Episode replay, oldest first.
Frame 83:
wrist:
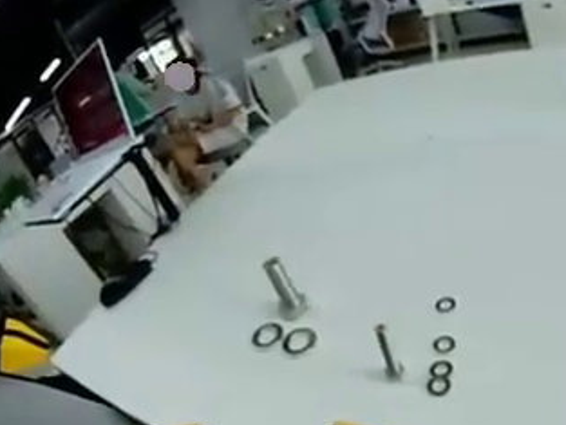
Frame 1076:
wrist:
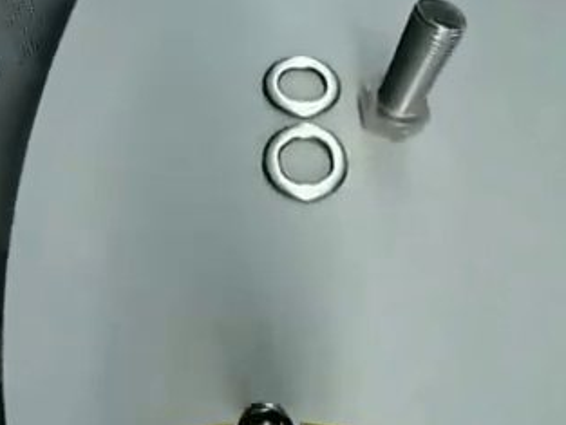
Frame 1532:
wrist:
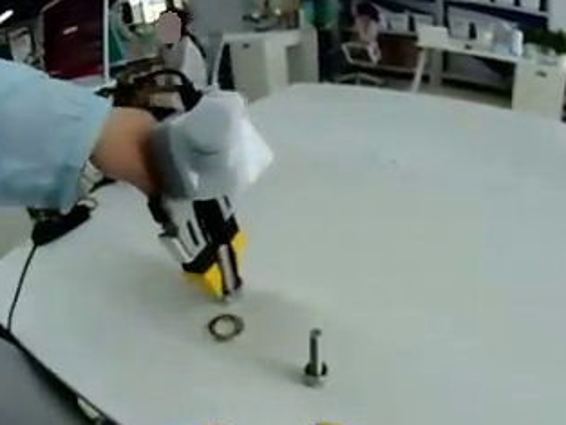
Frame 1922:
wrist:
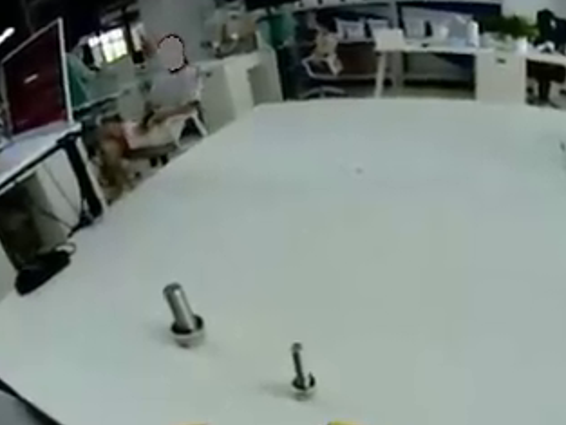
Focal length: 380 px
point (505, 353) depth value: 293 mm.
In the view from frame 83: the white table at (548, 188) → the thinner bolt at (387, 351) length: 312 mm.
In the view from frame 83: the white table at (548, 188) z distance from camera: 393 mm.
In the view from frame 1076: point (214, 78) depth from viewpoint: 177 mm.
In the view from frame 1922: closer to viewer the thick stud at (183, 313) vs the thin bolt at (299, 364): The thin bolt.
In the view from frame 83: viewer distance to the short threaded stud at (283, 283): 383 mm.
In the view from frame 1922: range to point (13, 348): 402 mm.
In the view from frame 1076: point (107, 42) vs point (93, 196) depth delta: 31 mm.
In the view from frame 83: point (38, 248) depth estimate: 2043 mm.
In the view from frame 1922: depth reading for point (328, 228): 535 mm.
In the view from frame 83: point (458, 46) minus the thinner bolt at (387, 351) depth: 4234 mm.
